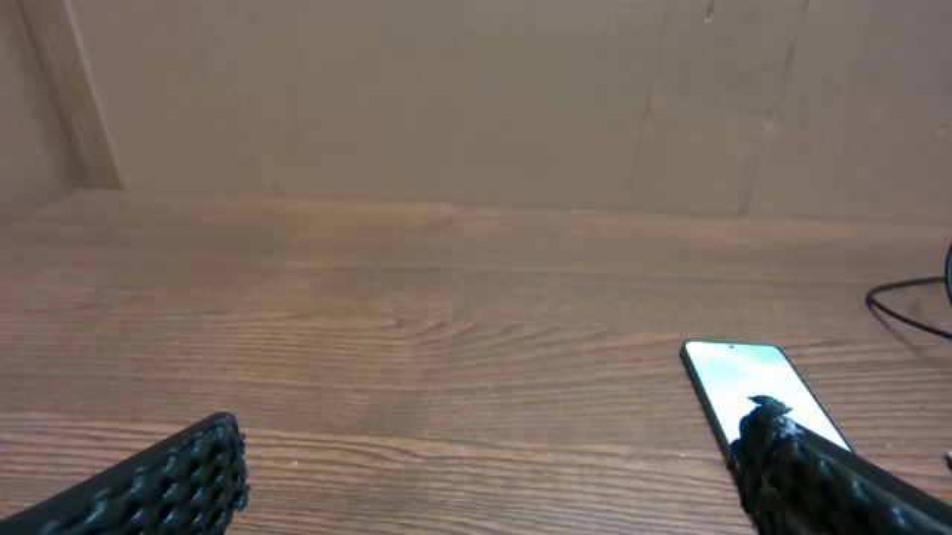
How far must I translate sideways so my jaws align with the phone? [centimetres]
right by 18.6 cm
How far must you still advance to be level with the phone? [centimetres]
about 20.8 cm
